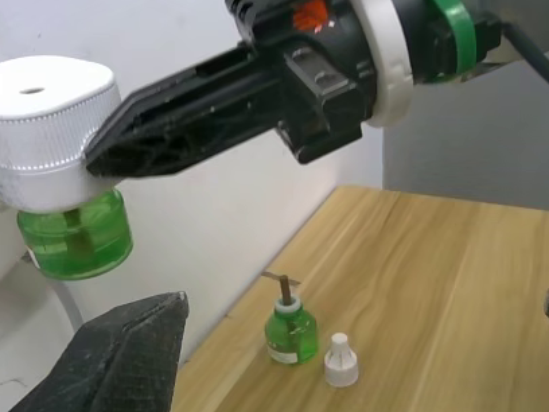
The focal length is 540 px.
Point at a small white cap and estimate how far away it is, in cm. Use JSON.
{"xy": [342, 365], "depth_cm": 40.5}
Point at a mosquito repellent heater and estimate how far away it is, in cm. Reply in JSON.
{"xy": [30, 112], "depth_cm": 16.7}
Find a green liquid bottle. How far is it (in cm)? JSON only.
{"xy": [74, 237], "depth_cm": 20.0}
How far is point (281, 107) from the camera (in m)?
0.19
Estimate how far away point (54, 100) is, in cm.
17.2
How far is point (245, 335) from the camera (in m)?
0.47
